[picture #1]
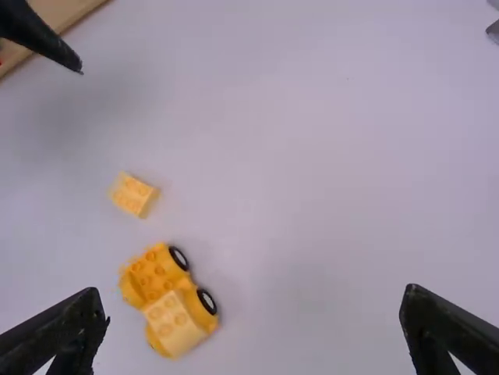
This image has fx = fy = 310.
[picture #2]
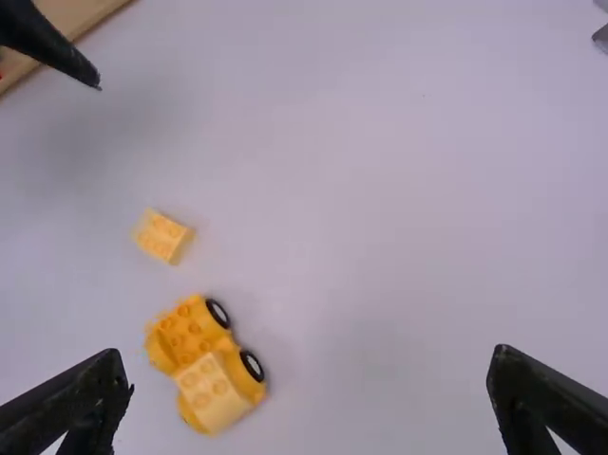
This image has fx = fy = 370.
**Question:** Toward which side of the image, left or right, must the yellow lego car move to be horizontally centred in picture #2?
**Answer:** right

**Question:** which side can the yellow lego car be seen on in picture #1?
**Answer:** left

